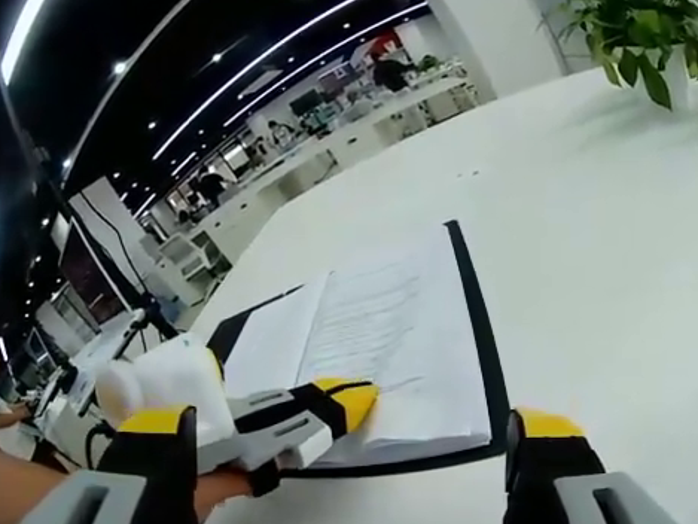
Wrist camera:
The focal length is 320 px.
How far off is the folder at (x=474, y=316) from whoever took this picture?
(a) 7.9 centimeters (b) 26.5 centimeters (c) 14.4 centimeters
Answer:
b
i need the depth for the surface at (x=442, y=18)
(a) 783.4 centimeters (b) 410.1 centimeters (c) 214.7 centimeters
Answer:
c
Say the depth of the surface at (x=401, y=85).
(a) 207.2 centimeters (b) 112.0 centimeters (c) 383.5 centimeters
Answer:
c
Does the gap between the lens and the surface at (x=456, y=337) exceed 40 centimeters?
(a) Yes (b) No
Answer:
b
